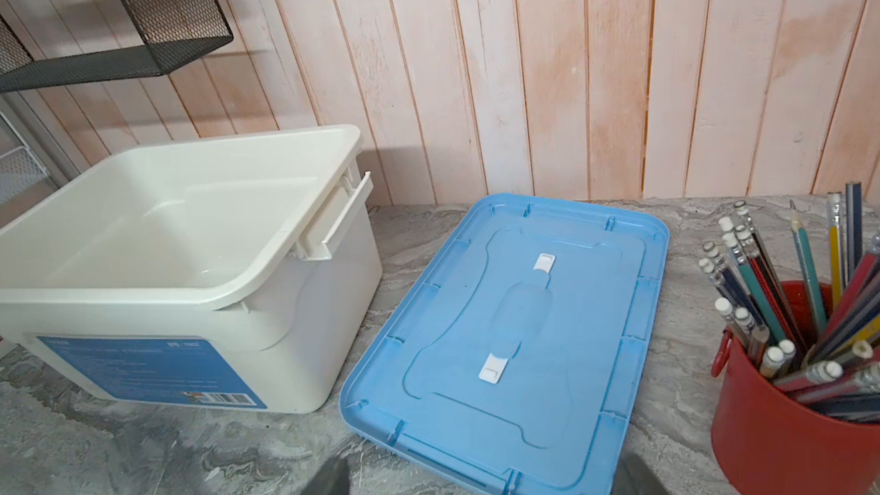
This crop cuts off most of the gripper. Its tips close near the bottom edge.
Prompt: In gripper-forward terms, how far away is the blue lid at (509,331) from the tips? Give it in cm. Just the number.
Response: 28.4

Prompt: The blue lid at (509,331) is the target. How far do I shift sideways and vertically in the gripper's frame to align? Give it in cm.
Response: 3.2 to the right, then 19.6 down

